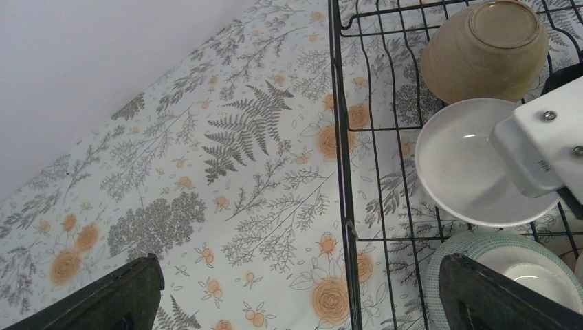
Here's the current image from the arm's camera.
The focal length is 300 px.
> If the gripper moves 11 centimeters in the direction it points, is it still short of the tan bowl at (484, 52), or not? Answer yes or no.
Yes.
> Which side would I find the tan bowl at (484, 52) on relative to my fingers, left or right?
Right.
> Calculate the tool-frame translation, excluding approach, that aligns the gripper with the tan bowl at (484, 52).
Right: 17.0 centimeters, up: 5.0 centimeters.
